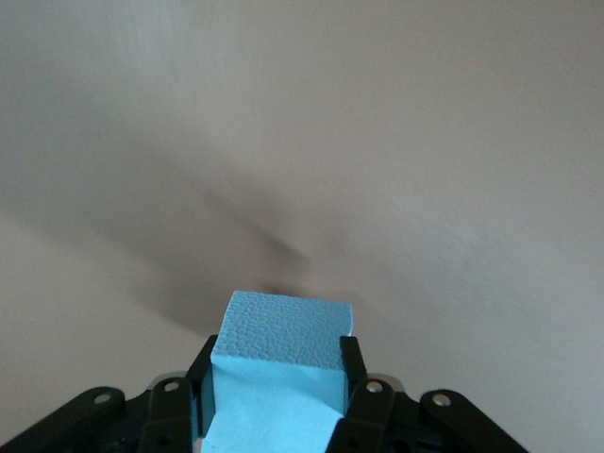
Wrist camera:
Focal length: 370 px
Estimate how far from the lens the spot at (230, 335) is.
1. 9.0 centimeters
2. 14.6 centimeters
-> 2.
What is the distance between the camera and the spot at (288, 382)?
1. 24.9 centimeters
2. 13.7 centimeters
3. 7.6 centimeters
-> 2.
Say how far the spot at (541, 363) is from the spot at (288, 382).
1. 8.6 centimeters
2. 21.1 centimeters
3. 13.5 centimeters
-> 2.
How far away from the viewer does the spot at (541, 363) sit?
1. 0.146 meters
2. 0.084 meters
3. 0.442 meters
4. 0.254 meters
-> 4.
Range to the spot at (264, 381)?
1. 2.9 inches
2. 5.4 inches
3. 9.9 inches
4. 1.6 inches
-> 2.
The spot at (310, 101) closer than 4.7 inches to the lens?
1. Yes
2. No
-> 2.
